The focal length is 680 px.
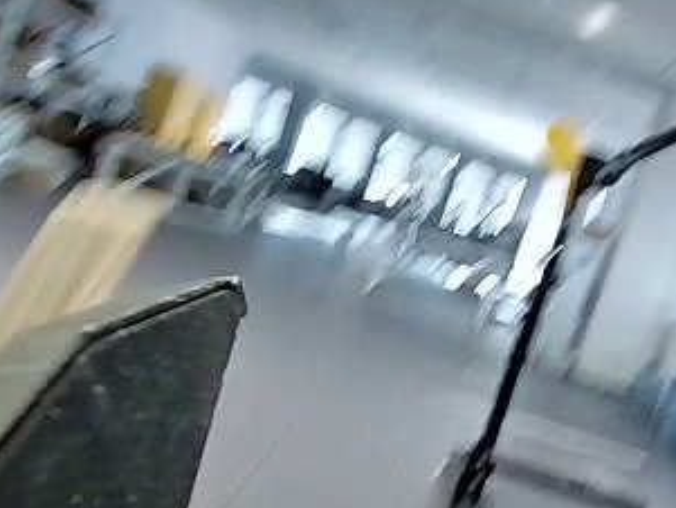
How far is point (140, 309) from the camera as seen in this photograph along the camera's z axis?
0.082 meters

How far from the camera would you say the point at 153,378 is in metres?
0.083

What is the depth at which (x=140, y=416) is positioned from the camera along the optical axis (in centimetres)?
8.1

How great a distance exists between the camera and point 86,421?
0.072m

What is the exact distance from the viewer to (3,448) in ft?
0.209
